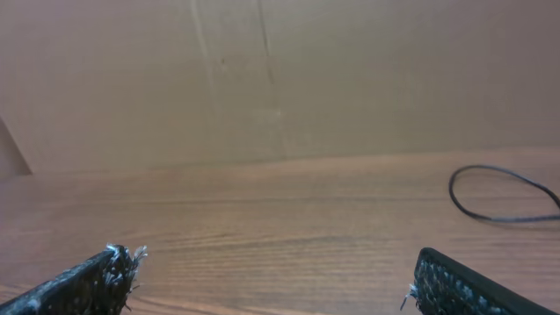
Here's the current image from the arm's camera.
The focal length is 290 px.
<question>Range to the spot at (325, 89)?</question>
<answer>0.561 m.</answer>
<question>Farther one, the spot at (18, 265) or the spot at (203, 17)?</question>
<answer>The spot at (203, 17).</answer>
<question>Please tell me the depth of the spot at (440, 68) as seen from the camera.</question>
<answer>0.499 m.</answer>
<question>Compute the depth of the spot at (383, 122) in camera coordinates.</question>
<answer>0.561 m.</answer>
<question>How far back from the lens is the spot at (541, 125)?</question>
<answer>0.499 m.</answer>
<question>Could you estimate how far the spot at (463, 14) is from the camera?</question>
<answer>0.459 m.</answer>
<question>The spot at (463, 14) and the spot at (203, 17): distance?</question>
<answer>0.463 m.</answer>
